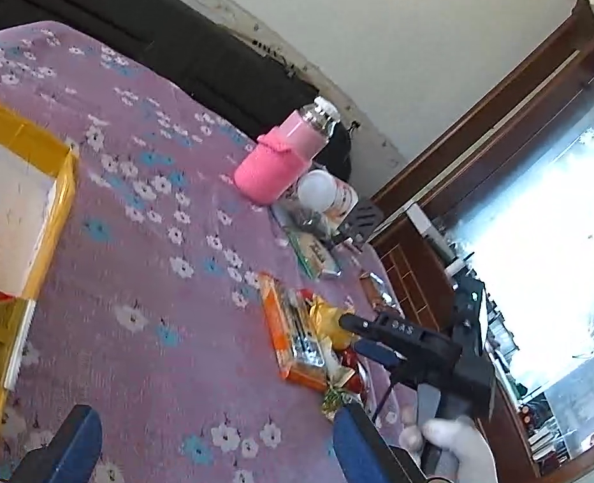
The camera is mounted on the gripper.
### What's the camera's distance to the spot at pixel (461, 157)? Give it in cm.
Roughly 171.6 cm from the viewpoint.

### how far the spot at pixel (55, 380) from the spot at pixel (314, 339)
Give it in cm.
approx 27.6 cm

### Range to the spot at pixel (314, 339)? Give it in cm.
The depth is 40.8 cm.

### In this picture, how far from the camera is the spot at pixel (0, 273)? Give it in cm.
Depth: 18.9 cm.

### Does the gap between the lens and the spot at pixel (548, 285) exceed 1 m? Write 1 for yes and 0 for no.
1

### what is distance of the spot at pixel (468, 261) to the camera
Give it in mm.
About 1515 mm.

